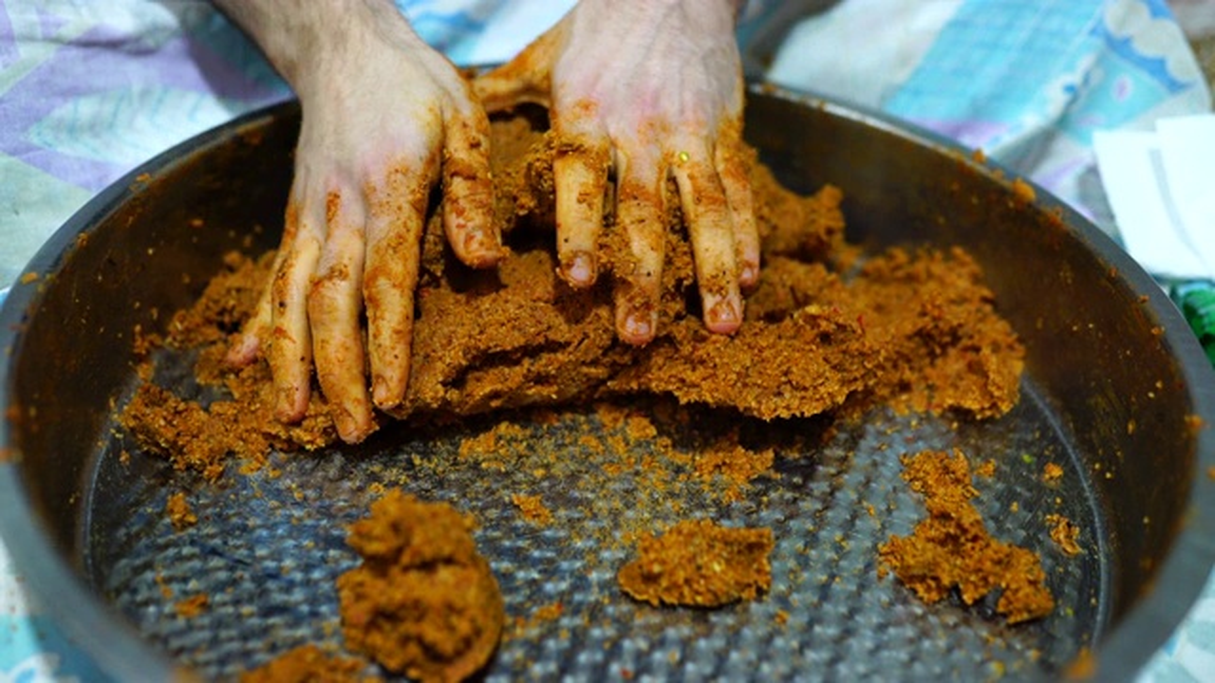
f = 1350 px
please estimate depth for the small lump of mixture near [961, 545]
43.4 cm

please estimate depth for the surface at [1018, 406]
50.2 cm

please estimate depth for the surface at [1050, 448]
48.5 cm

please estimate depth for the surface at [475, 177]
45.6 cm

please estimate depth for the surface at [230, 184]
51.8 cm

